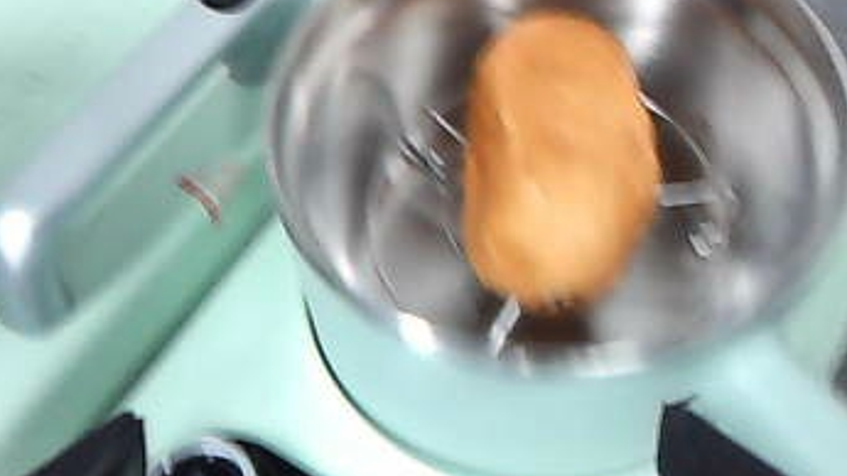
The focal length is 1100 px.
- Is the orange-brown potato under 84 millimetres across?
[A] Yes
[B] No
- A
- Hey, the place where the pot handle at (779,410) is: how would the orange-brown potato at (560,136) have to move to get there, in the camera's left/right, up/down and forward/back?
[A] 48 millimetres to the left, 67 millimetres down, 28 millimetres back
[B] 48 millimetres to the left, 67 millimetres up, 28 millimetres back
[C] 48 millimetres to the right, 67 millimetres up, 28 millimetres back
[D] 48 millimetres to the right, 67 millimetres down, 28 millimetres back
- D
